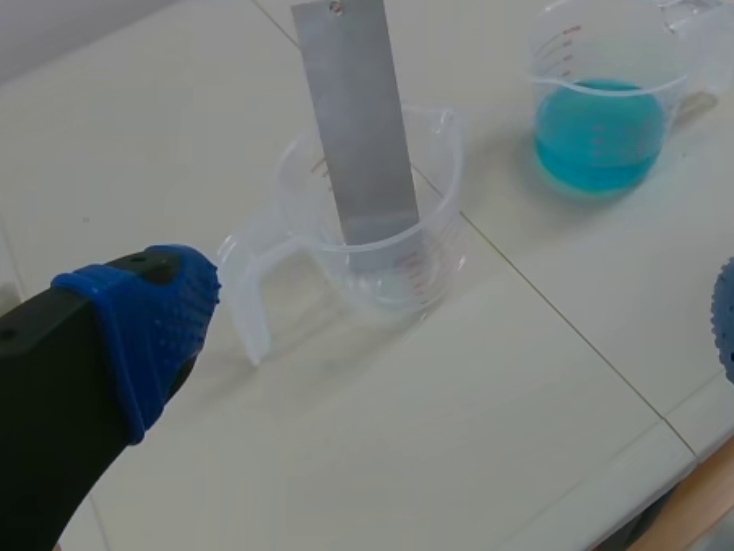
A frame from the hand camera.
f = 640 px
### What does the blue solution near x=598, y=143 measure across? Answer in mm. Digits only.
72

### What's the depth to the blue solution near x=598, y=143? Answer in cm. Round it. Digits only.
36

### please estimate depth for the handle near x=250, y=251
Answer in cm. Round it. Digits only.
31

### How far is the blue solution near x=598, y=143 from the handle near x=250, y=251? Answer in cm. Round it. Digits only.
20

